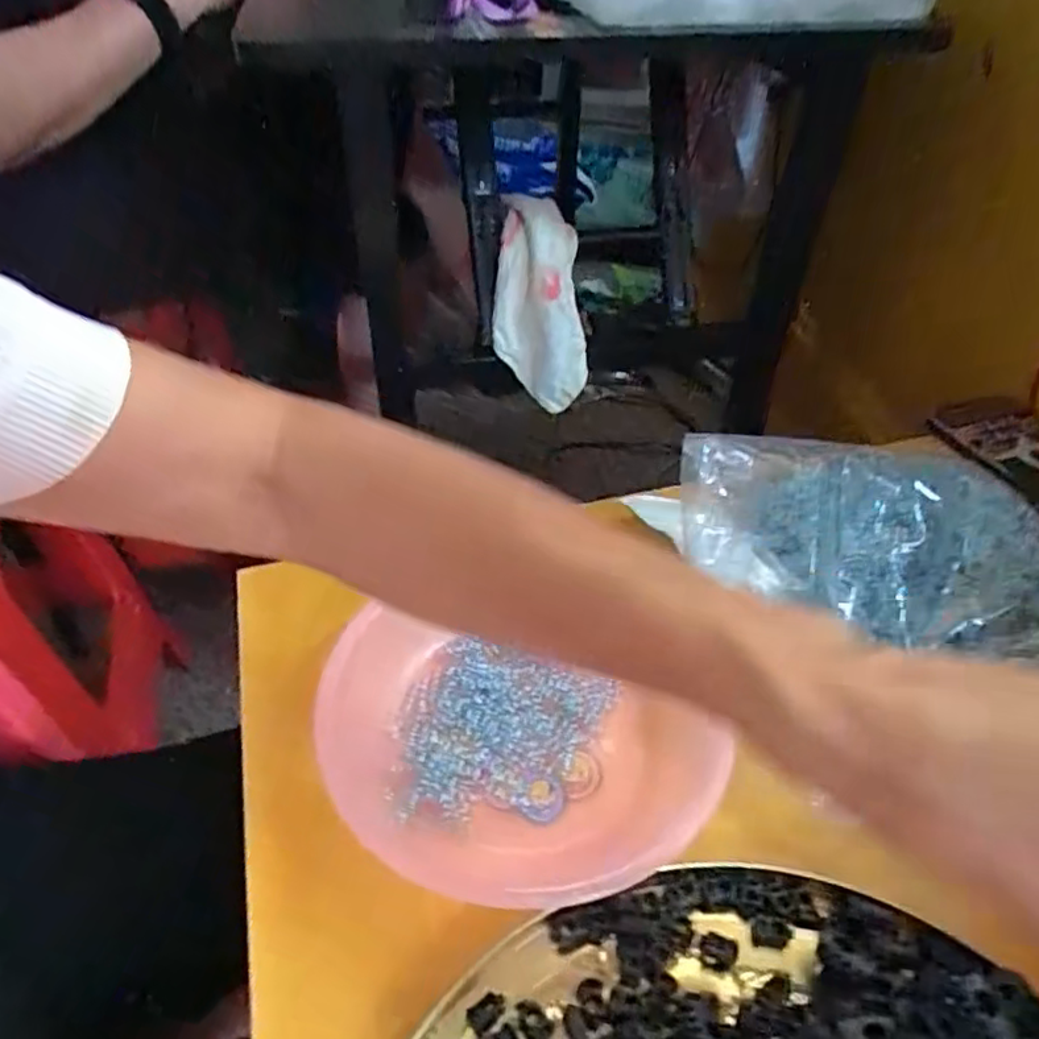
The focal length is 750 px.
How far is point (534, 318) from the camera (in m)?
0.61
